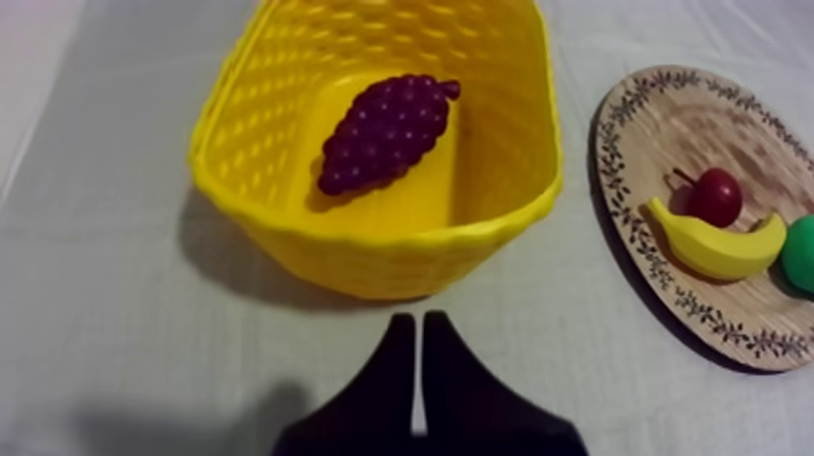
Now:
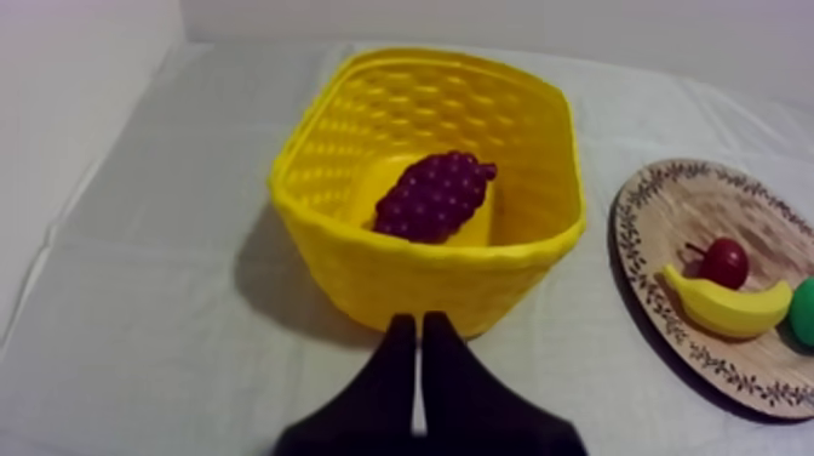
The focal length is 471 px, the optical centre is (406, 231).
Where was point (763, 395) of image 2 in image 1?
[749, 346]
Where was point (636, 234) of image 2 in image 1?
[619, 158]
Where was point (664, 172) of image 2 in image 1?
[650, 82]
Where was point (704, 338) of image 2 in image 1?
[690, 281]
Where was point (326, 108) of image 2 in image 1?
[256, 42]
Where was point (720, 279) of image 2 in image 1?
[710, 218]
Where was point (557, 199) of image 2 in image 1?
[530, 137]
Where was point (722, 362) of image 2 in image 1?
[709, 308]
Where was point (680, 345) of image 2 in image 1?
[664, 290]
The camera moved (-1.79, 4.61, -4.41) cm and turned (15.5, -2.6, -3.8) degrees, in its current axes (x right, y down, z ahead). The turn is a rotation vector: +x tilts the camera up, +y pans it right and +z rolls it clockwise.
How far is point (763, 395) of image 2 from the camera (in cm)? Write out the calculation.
Same point in image 1: (749, 346)
Lens distortion: too large to triangulate
Depth ≈ 28.2 cm
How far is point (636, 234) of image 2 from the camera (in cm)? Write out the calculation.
Same point in image 1: (619, 158)
Lens distortion: too large to triangulate
Depth ≈ 40.1 cm
